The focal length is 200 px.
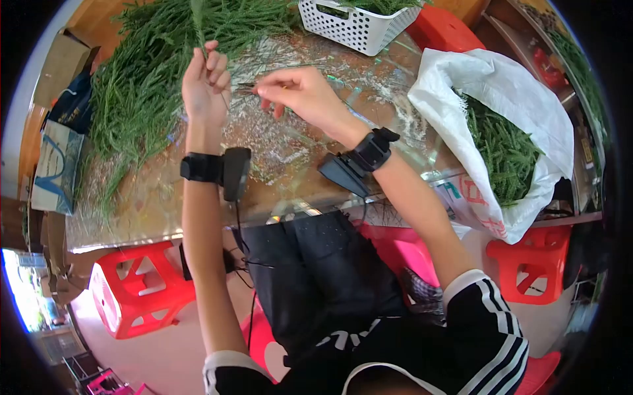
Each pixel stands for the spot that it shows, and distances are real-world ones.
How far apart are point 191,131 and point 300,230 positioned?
0.893ft

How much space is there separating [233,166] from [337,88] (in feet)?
0.73

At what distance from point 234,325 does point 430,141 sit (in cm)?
40.0

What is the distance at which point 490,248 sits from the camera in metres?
0.67

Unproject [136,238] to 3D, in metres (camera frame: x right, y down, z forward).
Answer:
(-0.370, 0.094, 0.311)

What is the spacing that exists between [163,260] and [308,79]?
90.3cm

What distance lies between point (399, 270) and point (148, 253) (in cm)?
102.2

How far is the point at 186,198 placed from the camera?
0.756ft

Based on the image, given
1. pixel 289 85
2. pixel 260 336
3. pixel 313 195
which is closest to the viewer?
pixel 289 85

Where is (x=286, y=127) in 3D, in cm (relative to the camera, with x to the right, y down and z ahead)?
(-3.4, -10.7, 30.5)

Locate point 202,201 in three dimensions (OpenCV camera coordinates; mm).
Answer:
(-135, 8, 234)

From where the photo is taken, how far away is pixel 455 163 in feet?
0.91

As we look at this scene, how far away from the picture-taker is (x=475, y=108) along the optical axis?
0.36 m

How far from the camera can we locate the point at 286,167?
0.973 feet

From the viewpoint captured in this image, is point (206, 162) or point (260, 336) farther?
point (260, 336)

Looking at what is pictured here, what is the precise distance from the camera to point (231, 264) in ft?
2.61

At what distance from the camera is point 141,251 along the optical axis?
2.326 ft

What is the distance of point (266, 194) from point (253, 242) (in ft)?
0.50

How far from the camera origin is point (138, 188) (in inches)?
12.55

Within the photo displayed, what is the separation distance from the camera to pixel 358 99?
30.4 cm

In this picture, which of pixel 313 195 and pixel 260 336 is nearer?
pixel 313 195

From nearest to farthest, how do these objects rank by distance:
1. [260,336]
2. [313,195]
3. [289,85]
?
[289,85], [313,195], [260,336]
